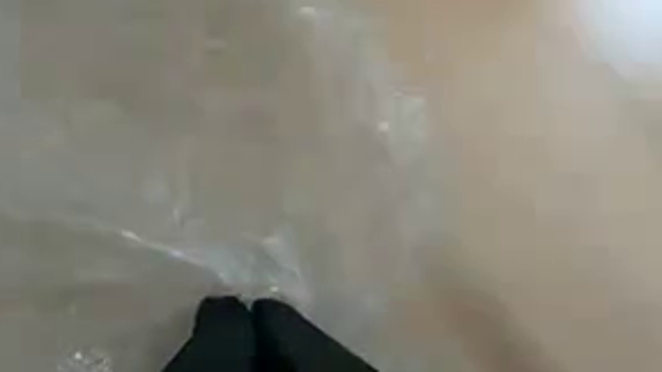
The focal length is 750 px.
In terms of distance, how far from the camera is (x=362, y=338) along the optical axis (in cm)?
11.8

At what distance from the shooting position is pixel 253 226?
11.9cm

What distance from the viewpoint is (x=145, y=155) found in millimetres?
119

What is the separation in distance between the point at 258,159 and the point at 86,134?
0.029 meters

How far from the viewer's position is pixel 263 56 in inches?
5.05

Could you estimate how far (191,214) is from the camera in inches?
4.59

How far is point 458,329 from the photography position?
12.2 cm

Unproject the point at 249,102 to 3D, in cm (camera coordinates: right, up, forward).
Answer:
(-1.4, 1.4, 12.5)

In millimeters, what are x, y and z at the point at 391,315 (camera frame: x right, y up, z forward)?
(9, -21, 121)

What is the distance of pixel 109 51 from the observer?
0.123 m

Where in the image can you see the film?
[44, 171]

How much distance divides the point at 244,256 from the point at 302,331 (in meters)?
0.026

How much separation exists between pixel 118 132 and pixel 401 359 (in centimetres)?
5.8

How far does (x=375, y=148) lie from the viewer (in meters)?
0.128
